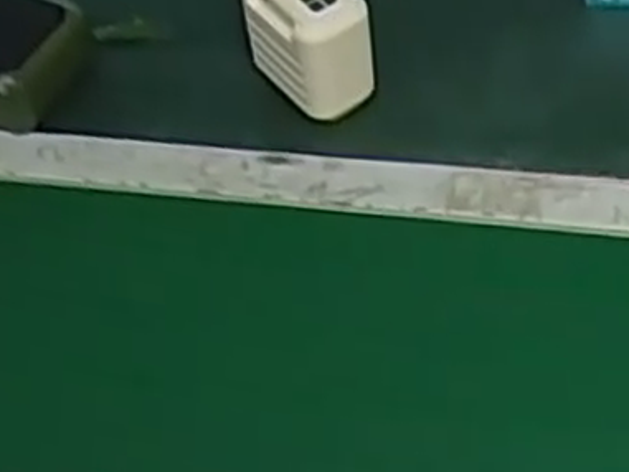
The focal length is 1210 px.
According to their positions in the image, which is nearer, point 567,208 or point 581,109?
point 567,208

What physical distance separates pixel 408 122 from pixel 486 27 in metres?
0.11

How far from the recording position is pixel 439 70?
0.87 m

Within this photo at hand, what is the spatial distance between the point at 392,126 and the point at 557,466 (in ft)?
0.88

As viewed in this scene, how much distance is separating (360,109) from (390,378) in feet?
0.61

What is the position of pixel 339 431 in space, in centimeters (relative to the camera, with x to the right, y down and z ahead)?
(1.6, 12.8, 79.5)

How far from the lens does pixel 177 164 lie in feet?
2.77

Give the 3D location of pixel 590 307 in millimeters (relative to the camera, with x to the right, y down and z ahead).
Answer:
(197, 51, 853)

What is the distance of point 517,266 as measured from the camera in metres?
0.85

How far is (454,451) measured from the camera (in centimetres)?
82.7

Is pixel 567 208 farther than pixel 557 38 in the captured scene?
No

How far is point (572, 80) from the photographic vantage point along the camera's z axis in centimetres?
87.4

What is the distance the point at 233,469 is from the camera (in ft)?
2.45

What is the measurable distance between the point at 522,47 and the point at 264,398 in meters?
0.32

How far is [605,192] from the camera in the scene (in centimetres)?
78.4

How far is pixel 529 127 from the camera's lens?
85.3cm

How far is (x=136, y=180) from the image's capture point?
836 mm

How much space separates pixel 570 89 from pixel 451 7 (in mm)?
108

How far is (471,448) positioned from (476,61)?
0.907 ft

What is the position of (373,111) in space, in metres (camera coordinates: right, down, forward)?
(0.042, -0.086, 0.850)
